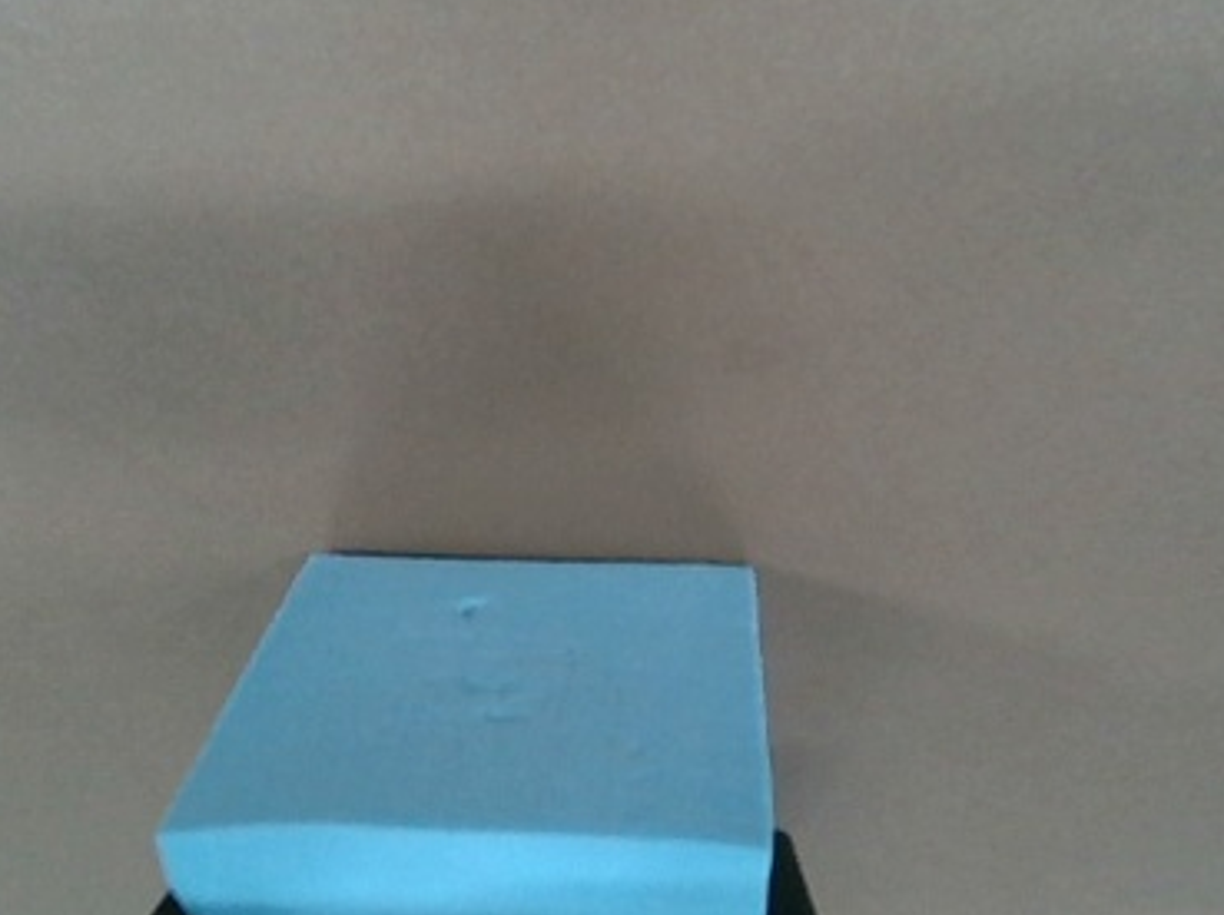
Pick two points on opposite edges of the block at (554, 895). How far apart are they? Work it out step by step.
True size ≈ 5.7 cm
Edges: (180, 895), (764, 895)
Size in pixels = 764 - 180 = 584 px
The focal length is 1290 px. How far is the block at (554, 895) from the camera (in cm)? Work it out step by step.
Distance from the camera = focal length * true size / size in pixels = 1290 * 5.7 / 584 = 12.6 cm
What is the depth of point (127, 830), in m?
0.199
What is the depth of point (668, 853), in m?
0.123
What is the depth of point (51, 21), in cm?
15.8
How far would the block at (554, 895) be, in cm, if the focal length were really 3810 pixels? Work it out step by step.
Distance from the camera = focal length * true size / size in pixels = 3810 * 5.7 / 584 = 37.2 cm
